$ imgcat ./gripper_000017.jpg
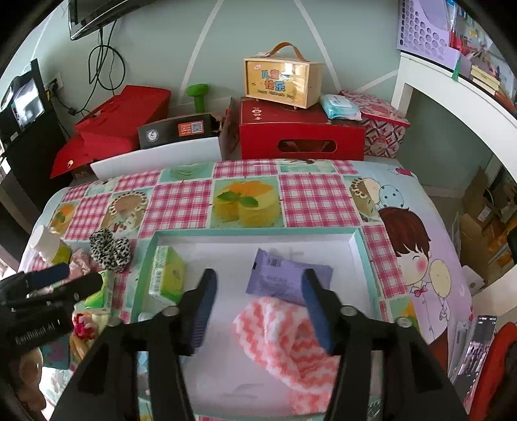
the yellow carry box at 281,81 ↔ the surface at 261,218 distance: 38 centimetres
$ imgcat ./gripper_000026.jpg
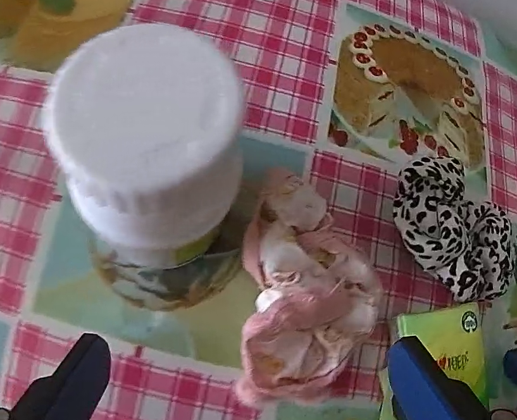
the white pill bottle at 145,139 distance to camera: 8 centimetres
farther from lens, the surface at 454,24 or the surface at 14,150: the surface at 454,24
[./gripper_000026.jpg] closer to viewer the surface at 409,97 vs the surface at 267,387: the surface at 267,387
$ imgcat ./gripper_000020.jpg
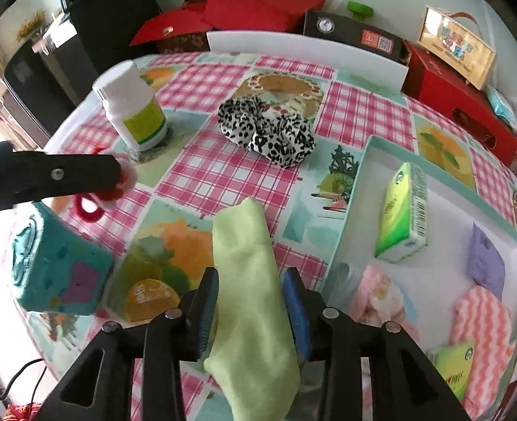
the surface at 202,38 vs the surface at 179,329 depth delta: 37 centimetres
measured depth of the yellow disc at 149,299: 13 centimetres
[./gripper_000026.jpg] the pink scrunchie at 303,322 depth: 15 centimetres
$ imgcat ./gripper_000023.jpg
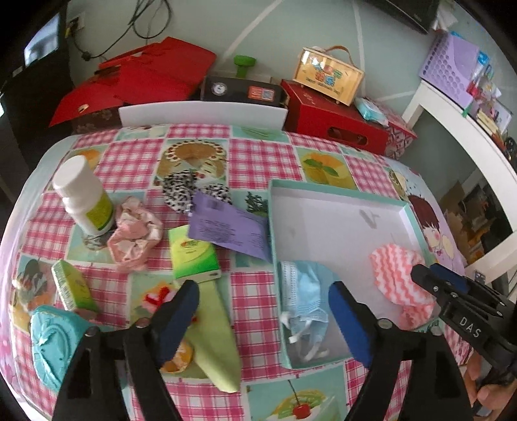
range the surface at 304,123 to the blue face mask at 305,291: 42 centimetres
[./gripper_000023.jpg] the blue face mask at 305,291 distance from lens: 19 centimetres
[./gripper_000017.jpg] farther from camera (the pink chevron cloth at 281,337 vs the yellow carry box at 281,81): the yellow carry box
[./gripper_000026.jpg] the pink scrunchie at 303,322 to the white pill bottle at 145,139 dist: 10 centimetres
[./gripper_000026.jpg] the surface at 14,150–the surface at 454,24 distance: 31 centimetres
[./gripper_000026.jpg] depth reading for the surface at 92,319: 16 centimetres
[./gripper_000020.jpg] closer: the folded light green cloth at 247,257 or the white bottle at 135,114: the folded light green cloth
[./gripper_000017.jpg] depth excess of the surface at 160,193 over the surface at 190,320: 27 centimetres
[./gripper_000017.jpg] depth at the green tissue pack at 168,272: 20 centimetres
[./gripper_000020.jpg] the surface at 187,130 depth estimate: 23 centimetres
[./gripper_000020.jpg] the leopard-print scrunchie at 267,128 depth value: 18 centimetres
